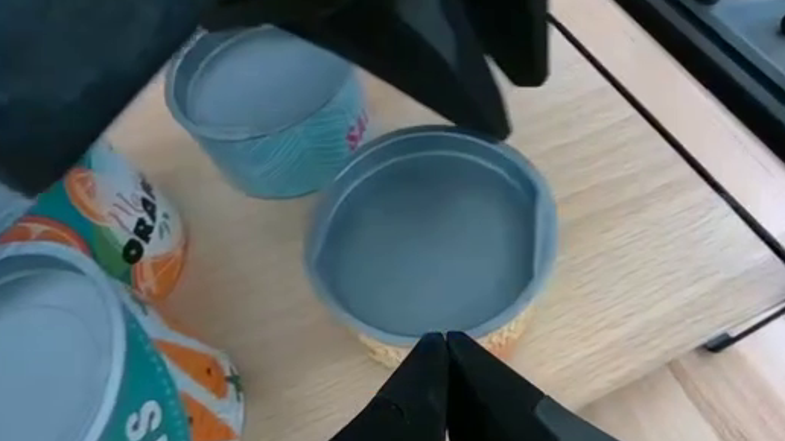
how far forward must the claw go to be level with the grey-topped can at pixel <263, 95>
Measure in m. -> 0.069 m
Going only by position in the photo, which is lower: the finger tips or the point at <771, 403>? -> The point at <771, 403>
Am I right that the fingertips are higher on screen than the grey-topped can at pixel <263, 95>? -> No
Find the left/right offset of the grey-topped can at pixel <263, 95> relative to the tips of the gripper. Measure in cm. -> Left by 5.2 cm
